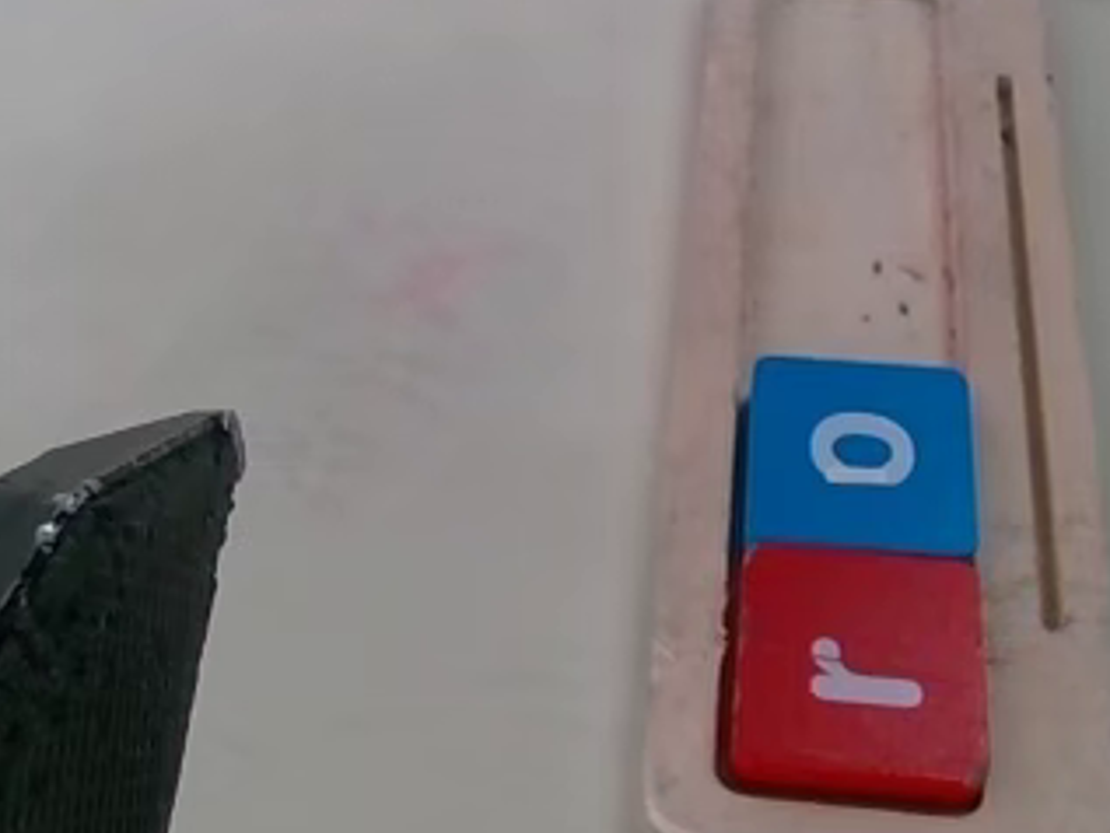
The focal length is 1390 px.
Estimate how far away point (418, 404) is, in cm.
20.4
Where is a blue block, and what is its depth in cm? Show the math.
Location: (856, 449)
Edge pixels: (748, 451), (972, 462)
Size in pixels = √((972 − 748)² + (462 − 451)²) = 224 px
Real size ≈ 3.0 cm
Distance = focal length × real size ÷ size in pixels = 1390 × 3.0 ÷ 224 = 18.6 cm
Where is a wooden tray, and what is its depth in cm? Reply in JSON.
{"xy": [873, 211], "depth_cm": 22.1}
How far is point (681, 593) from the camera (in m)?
0.18
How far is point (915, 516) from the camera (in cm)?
18.0
